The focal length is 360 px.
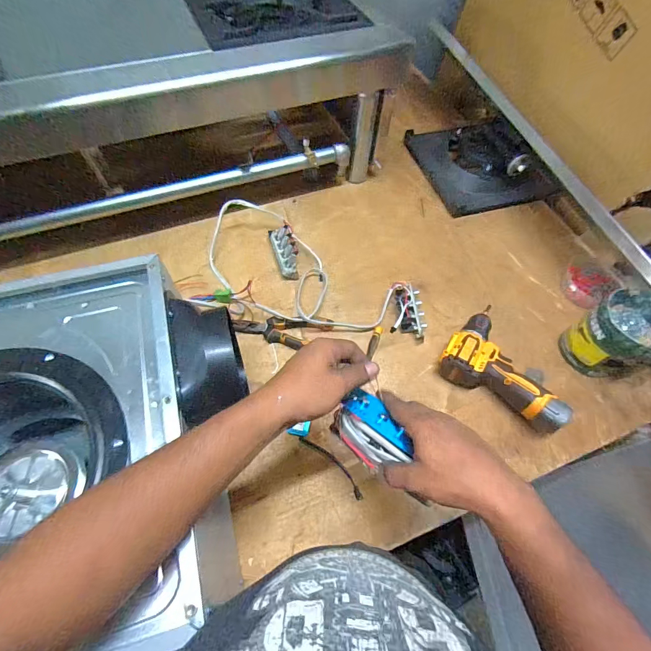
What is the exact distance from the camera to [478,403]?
2.003 ft

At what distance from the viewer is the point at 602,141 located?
78.2 cm

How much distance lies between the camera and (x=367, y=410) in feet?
1.302

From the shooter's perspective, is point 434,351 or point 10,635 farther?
point 434,351

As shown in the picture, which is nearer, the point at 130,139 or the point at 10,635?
the point at 10,635

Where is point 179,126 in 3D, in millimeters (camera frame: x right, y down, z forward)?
(-316, -432, 779)

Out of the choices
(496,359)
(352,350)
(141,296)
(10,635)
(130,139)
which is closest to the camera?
(10,635)

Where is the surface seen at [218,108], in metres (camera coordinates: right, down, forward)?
(-0.242, -0.491, 0.814)

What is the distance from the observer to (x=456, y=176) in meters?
0.871

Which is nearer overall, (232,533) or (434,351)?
(232,533)

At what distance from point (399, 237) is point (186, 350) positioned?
53.4cm

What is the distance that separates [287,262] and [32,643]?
0.601 meters

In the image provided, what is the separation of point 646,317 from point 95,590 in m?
0.799

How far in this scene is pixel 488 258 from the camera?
2.557 ft

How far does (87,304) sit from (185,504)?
30.3cm

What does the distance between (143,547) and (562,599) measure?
31.7cm

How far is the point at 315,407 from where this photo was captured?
341 millimetres

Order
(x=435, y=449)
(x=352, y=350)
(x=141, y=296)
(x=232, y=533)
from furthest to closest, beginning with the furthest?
(x=232, y=533)
(x=141, y=296)
(x=352, y=350)
(x=435, y=449)

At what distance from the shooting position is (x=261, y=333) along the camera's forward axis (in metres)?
0.646

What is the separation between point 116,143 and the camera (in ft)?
2.269

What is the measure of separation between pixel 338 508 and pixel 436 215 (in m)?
0.658

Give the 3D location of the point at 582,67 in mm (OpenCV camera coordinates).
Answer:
(535, -538, 748)

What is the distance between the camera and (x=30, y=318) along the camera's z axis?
443mm
